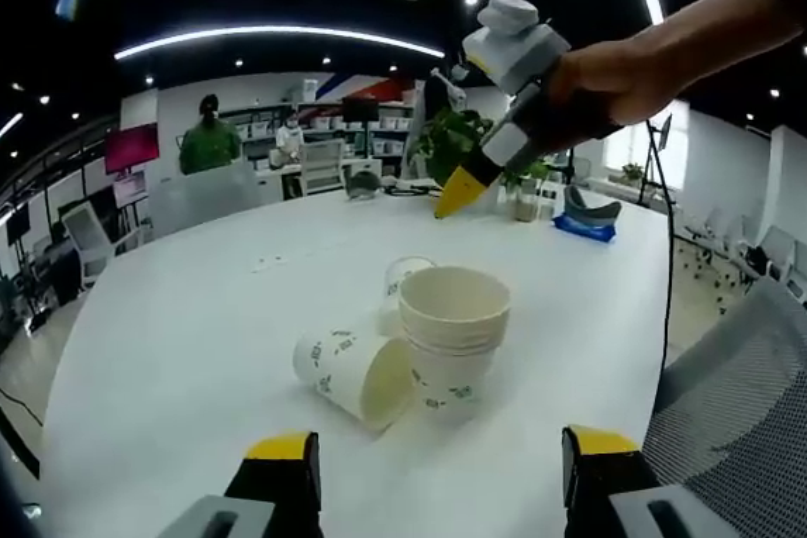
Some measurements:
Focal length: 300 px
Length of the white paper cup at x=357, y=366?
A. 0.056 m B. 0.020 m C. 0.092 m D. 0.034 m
C
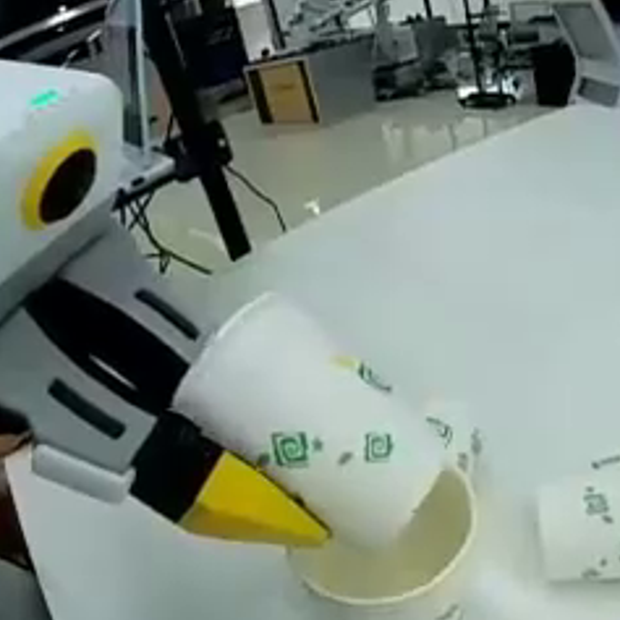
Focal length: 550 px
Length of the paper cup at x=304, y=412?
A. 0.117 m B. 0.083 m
B
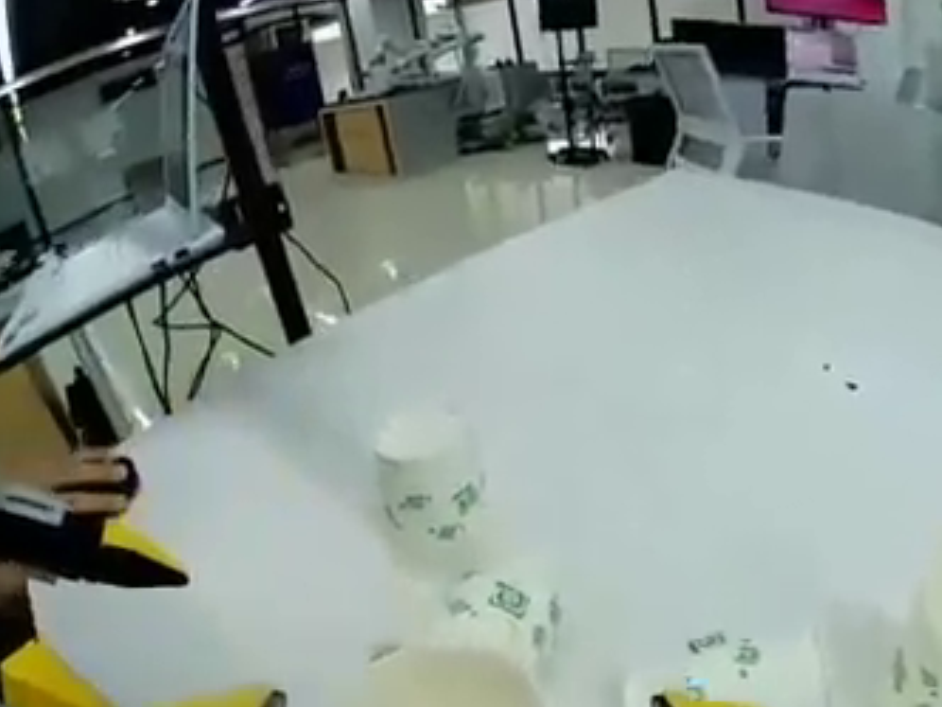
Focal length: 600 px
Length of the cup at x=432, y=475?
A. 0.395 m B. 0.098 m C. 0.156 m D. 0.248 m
B
